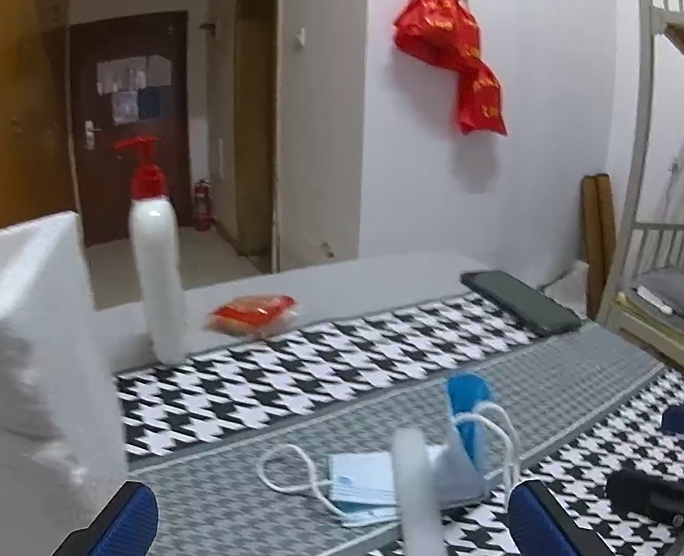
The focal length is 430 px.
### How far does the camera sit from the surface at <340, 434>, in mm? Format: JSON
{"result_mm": 281}

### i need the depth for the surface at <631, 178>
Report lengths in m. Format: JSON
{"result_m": 1.123}

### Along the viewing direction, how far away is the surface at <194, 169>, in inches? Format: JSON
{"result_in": 141.7}

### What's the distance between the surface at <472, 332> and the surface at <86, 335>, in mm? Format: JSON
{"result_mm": 358}

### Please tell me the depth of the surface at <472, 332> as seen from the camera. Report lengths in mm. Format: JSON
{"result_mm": 428}

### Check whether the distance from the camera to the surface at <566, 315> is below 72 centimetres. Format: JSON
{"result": true}

